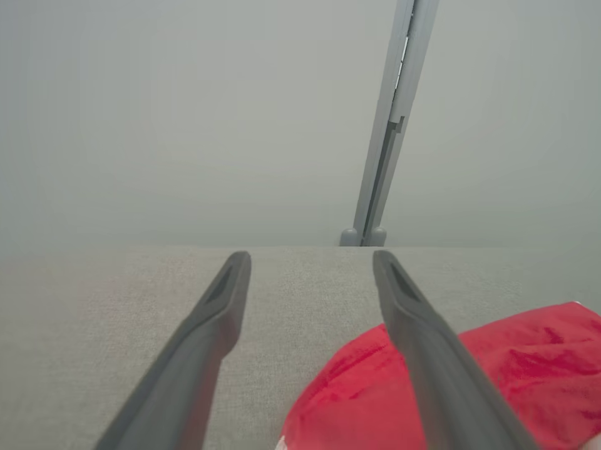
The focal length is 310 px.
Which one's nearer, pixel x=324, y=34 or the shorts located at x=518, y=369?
the shorts located at x=518, y=369
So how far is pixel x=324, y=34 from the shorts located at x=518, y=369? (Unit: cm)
around 55.1 centimeters
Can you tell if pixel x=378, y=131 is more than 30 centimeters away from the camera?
yes
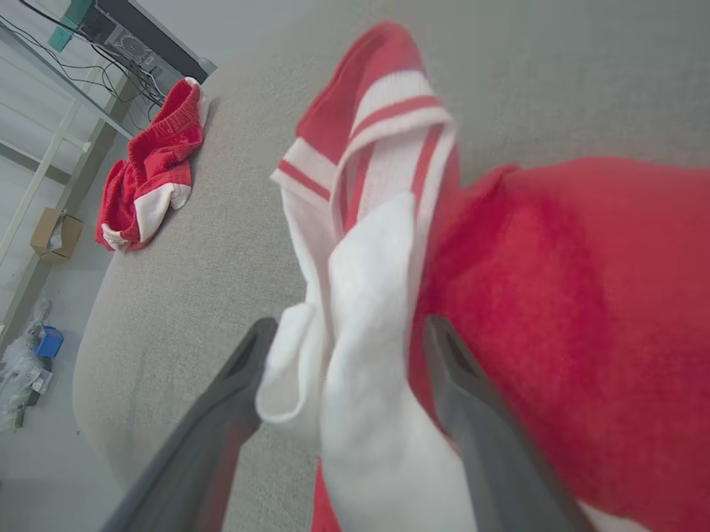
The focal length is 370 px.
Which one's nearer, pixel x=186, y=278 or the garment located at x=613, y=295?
the garment located at x=613, y=295
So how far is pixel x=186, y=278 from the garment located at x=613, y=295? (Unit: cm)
around 25.8 centimeters
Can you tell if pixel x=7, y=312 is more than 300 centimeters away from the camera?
no
